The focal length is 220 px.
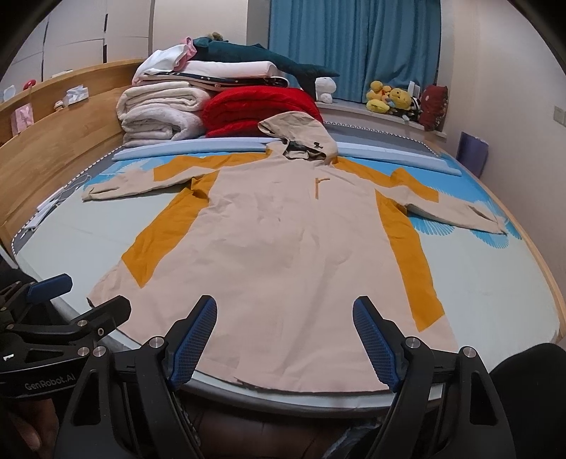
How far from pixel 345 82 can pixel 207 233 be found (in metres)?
1.991

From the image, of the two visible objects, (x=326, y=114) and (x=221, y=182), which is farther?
(x=326, y=114)

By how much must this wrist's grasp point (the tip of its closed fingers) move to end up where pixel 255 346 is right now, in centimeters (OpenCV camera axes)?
(-3.9, 10.7, 13.7)

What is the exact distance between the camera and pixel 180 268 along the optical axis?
1.178ft

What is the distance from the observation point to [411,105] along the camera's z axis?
1.159 meters

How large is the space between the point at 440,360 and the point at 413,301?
307mm

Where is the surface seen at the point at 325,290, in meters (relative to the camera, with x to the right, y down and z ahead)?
(0.066, 0.083, 0.339)

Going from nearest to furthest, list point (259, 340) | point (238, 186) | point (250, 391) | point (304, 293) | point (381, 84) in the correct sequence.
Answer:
point (250, 391)
point (259, 340)
point (304, 293)
point (238, 186)
point (381, 84)

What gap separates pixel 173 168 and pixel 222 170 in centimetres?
19.2

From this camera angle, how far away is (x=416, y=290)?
0.331 metres

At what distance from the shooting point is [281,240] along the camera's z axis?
412 mm

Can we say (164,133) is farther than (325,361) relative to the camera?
Yes

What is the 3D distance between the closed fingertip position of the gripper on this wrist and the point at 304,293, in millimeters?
212

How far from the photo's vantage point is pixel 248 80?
84.6 cm

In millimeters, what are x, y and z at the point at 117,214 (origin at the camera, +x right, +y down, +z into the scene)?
(-475, -71, 488)

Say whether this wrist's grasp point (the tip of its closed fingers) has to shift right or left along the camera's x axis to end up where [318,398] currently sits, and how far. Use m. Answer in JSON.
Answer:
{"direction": "right", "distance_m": 0.040}

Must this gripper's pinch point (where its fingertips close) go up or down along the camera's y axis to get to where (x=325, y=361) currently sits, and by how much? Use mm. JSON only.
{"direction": "down", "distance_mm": 123}

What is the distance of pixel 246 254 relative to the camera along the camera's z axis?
0.387 meters

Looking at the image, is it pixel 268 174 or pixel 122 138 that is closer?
pixel 268 174

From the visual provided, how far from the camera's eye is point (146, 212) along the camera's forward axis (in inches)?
19.53

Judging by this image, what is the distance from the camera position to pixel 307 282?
1.143ft

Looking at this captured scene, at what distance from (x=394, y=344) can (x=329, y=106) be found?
1.510m

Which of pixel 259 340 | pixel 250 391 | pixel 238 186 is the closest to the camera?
pixel 250 391

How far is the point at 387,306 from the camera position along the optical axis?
31.5 centimetres

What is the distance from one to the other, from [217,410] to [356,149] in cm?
107.0

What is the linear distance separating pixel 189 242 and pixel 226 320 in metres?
0.193

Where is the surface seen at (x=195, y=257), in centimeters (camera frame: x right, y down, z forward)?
(-16.4, 3.4, 38.1)
